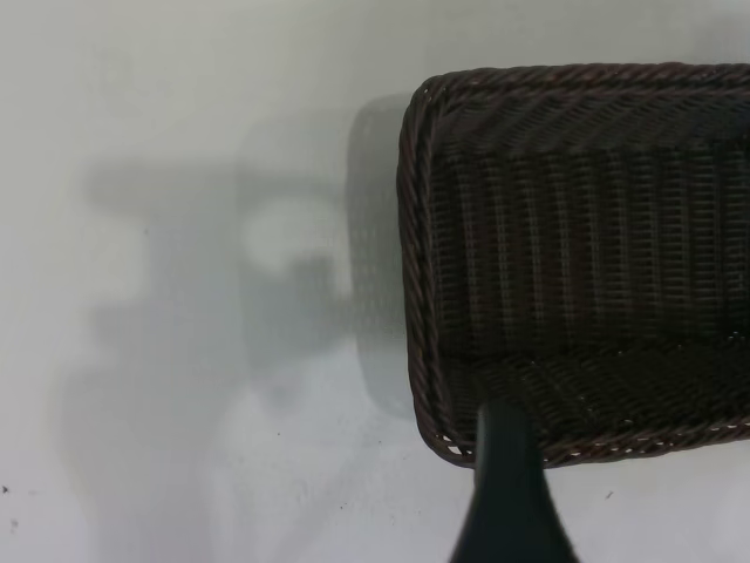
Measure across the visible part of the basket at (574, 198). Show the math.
Real span ≈ 19.5 cm
Opposite edges: (573, 66), (573, 463)
Span in pixels = 463 - 66 = 397 px
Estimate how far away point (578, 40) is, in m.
0.477
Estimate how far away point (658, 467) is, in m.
0.506
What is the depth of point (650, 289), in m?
0.473
